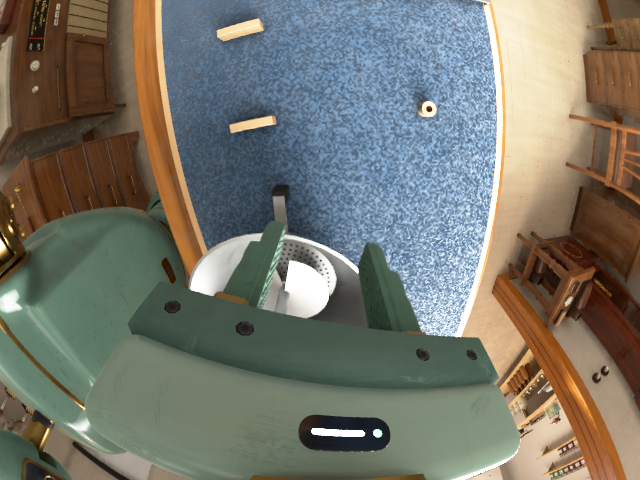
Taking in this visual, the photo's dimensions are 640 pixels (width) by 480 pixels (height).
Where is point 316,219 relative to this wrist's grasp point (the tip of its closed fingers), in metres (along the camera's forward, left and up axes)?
(0.157, 0.007, 0.030)

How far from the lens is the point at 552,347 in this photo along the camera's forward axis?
83.5cm

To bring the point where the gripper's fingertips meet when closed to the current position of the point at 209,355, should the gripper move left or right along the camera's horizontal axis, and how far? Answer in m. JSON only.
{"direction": "left", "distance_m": 0.027}

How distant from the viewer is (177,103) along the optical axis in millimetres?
236

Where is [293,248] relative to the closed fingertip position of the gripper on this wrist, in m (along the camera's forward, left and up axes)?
(0.136, 0.034, -0.006)

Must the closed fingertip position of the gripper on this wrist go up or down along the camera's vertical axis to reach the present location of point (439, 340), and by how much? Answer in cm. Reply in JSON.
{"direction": "down", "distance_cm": 2.9}

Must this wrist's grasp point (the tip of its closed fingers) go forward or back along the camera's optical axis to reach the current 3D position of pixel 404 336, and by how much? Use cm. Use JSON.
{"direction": "back", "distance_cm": 8.6}

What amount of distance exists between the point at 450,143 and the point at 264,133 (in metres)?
0.23

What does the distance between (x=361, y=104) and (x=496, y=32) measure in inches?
9.63

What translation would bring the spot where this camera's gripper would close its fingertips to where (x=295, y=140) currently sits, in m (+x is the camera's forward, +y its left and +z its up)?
(0.111, 0.030, 0.119)

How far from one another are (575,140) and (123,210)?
2465mm

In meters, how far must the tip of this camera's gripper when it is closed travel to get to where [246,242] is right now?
0.11

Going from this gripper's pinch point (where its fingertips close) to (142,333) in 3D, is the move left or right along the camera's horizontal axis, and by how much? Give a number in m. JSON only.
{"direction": "left", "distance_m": 0.046}

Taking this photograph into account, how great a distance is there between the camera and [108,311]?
10.45 inches

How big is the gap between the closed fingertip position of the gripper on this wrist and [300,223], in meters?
0.17

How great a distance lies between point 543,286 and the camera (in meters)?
1.18

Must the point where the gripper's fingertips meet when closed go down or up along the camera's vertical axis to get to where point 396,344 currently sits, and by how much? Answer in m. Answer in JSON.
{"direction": "down", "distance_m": 0.026}

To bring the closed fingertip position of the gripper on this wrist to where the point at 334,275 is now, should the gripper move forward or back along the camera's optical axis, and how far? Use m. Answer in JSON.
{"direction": "forward", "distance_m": 0.153}

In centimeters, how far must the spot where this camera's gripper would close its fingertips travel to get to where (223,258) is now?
14.2

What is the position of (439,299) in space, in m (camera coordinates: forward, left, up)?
(0.374, -0.206, -0.103)
